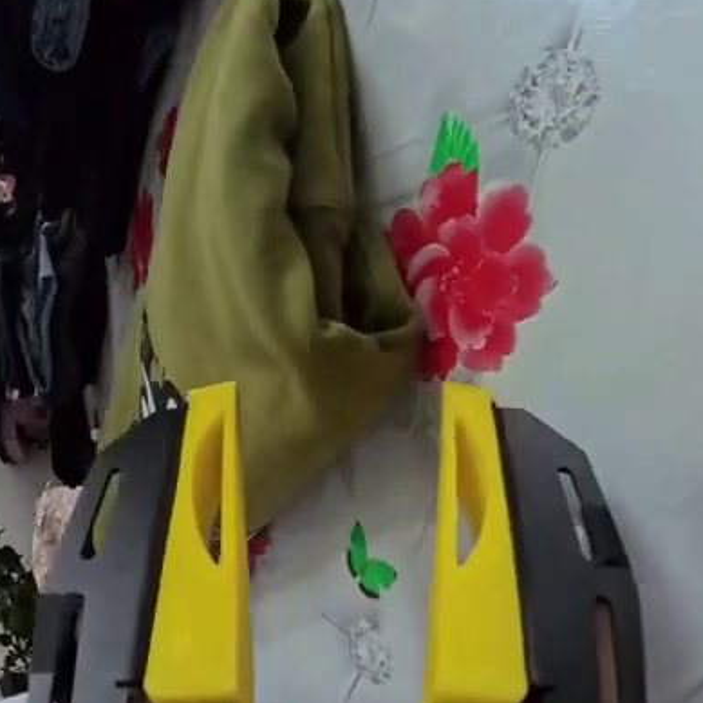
Which one is deeper in the image, the surface at 49,322 or the surface at 633,506?
Answer:
The surface at 49,322.
need distance the surface at 329,696 to the surface at 425,452
Answer:
0.18 metres.
Relative to the camera, is the surface at 329,696 nearer than the surface at 559,271?
Answer:
No.
Checking: how far is the surface at 425,452 from my camera right now?
Answer:
0.21 metres.
